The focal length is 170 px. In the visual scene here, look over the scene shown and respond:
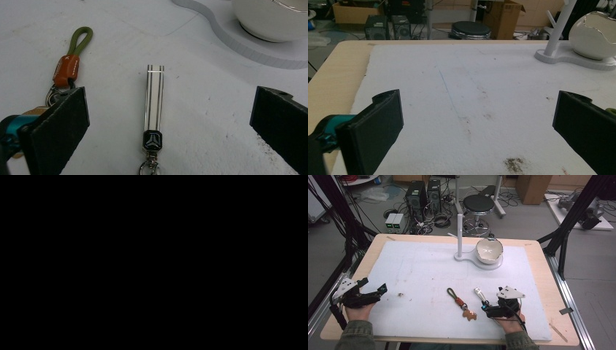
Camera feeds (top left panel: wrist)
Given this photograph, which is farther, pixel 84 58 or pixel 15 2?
pixel 15 2

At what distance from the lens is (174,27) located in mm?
263

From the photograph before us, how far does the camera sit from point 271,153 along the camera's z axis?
15.5 cm

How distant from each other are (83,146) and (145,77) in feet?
0.309

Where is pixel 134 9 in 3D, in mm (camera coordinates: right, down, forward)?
(-33, -130, 286)

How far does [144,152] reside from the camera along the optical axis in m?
0.144

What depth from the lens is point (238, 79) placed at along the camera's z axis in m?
0.208

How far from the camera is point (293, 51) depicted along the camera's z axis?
23.2 centimetres

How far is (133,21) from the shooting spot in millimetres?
264

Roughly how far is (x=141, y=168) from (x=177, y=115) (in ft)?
0.197

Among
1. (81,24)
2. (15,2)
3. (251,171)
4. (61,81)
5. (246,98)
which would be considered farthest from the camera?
(15,2)

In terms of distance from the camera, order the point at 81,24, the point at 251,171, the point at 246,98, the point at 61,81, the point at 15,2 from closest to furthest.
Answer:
the point at 251,171
the point at 61,81
the point at 246,98
the point at 81,24
the point at 15,2

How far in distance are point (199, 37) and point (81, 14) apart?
0.185 meters

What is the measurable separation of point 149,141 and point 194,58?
130 mm

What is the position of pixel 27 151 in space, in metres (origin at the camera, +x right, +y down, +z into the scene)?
(-0.041, 0.021, 0.054)

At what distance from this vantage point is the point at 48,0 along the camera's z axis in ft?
0.921

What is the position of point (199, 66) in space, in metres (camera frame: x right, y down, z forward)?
(0.057, -0.027, 0.216)

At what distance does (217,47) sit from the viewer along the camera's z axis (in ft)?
0.796

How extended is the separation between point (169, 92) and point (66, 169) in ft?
0.381

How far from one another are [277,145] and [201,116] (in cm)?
9.4

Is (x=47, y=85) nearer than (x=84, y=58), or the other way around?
(x=47, y=85)

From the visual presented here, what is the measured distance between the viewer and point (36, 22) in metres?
0.240
